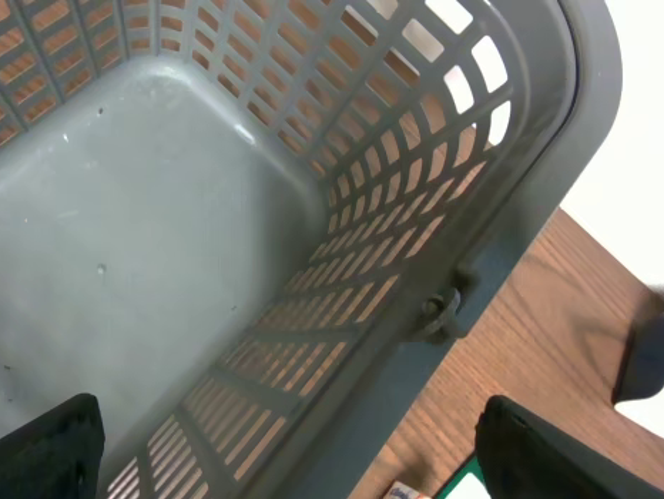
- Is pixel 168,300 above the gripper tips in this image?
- Yes
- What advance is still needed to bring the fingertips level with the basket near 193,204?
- 0.300 m
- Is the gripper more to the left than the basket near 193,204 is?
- No
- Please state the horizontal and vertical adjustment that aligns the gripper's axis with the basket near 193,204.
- 0.080 m left, then 0.059 m down
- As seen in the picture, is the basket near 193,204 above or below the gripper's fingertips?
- Above
